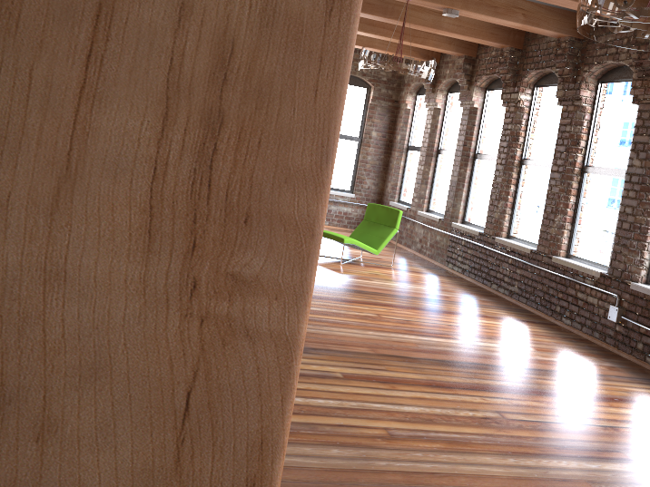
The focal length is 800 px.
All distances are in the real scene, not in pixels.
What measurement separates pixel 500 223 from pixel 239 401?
9871 millimetres

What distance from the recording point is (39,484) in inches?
25.8

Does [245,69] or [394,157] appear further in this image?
[394,157]

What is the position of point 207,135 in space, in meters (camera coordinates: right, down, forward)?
(-0.09, -0.09, 0.64)

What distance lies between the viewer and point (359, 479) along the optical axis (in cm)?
370

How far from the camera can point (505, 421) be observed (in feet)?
16.0

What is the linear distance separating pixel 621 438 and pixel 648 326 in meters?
2.51

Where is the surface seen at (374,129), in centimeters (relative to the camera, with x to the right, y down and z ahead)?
(91, -212, 1476)

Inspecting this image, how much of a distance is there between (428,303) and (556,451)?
162 inches

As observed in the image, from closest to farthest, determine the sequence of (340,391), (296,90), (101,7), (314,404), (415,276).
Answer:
(101,7)
(296,90)
(314,404)
(340,391)
(415,276)

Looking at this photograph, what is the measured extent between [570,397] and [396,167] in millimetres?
9197

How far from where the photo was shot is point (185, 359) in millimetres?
668

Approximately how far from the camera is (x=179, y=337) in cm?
66

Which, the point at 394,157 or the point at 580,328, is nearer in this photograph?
the point at 580,328

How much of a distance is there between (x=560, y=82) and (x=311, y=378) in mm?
5402

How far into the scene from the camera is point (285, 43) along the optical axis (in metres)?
0.65

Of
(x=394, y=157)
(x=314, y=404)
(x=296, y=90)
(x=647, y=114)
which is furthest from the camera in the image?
(x=394, y=157)

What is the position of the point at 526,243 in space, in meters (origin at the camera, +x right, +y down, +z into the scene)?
(2.47, 0.00, 9.76)

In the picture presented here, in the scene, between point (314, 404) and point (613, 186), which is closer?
point (314, 404)

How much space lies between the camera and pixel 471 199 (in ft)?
37.7

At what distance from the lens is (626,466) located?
441 cm

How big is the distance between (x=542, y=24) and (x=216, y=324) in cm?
857

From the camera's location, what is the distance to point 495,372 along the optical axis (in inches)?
238
